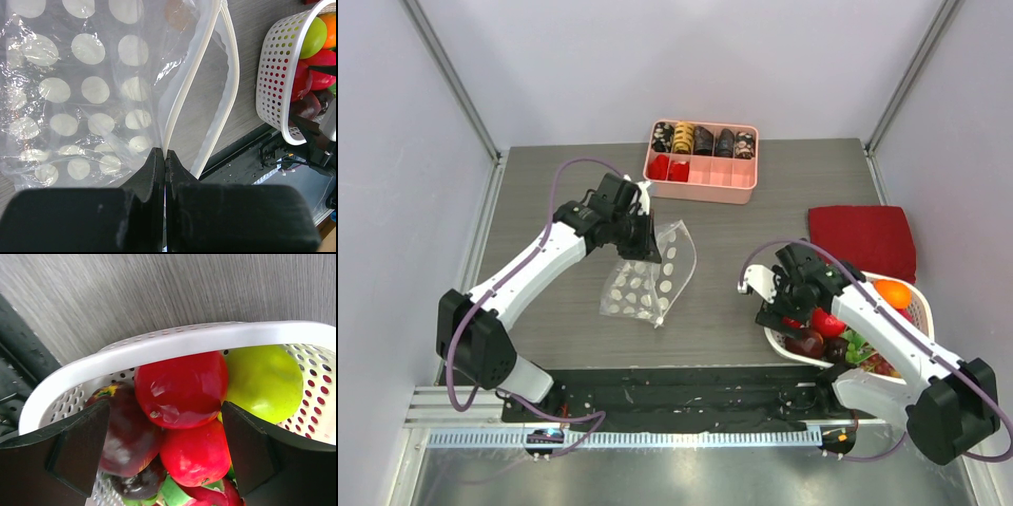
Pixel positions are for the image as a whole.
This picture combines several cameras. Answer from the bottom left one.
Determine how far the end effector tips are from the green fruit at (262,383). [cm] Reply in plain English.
The separation between the fingertips and the green fruit at (262,383) measures 7.5 cm.
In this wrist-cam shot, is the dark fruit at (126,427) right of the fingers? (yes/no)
No
